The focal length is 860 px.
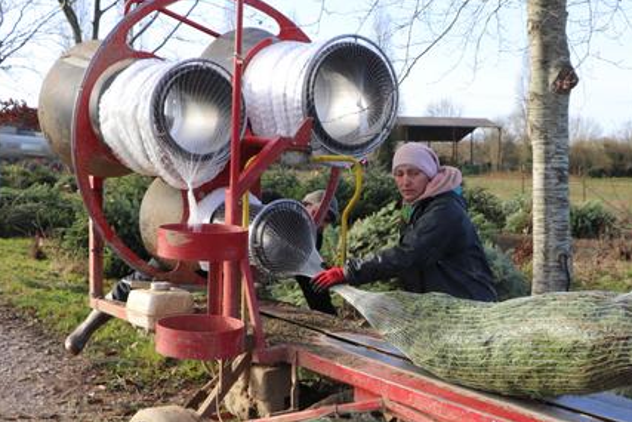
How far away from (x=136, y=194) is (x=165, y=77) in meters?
8.95

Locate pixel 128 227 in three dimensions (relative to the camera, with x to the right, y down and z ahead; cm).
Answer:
(-236, 21, 1108)

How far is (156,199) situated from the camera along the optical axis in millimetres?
5242

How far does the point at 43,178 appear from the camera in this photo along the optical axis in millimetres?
25421

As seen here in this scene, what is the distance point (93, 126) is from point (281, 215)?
3.84 ft

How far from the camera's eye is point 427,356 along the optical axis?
3236 mm

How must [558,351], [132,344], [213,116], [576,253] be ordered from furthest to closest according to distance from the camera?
1. [576,253]
2. [132,344]
3. [213,116]
4. [558,351]

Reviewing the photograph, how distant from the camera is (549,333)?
2.77m

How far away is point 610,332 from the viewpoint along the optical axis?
260cm

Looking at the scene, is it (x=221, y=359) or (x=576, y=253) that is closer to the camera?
(x=221, y=359)

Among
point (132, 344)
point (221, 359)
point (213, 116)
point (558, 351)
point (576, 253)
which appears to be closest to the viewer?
point (558, 351)

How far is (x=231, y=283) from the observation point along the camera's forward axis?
3965mm

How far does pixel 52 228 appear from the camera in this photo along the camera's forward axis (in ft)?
48.8

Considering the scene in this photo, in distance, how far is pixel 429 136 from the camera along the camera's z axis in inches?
1273

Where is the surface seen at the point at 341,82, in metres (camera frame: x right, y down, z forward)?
(0.13, -0.66, 4.39)

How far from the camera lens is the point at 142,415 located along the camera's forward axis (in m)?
4.04

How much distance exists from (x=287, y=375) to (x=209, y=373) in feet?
8.51

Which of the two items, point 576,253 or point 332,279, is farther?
point 576,253

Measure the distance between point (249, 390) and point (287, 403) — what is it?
0.20 meters

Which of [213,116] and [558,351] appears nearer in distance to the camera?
[558,351]

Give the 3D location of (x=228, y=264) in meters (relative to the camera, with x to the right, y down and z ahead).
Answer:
(-0.40, 0.24, 3.98)

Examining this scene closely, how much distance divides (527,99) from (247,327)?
2232 mm

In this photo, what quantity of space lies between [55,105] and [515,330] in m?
3.08
